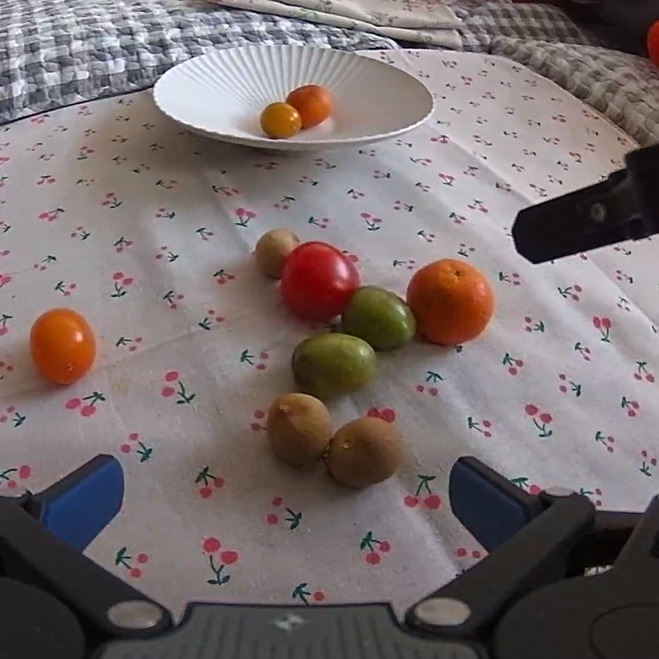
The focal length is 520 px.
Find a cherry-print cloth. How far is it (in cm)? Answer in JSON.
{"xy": [631, 370], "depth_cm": 23.9}
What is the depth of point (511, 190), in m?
0.352
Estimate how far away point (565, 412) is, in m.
0.221
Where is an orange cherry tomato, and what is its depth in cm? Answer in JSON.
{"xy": [62, 342], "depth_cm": 21.3}
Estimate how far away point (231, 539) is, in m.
0.181
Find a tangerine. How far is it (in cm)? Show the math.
Pixel: (448, 292)
Edges: (437, 261), (466, 341)
Span in pixels = √((466 − 437)² + (341 − 261)²) = 85 px
True span ≈ 4.0 cm
Depth = focal length × true span ÷ span in pixels = 520 × 4.0 ÷ 85 = 24.5 cm
